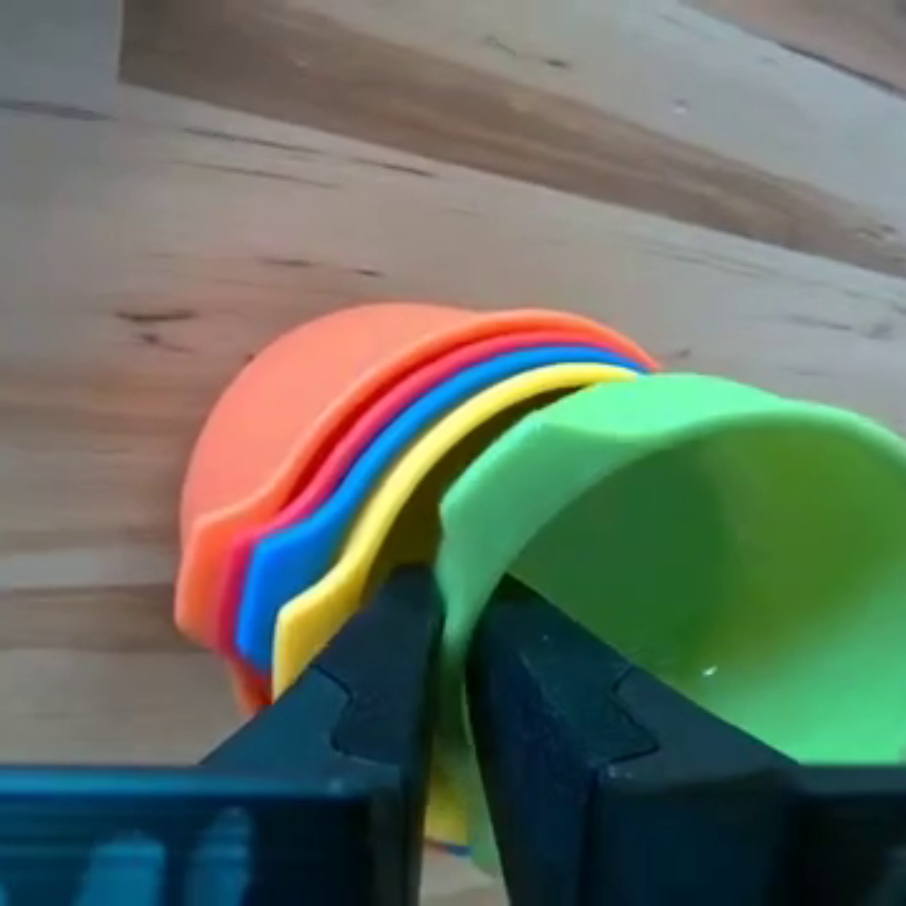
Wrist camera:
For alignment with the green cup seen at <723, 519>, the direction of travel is right.
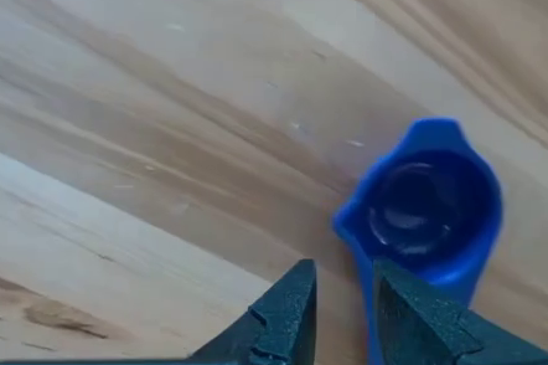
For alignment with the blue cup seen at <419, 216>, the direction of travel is right.
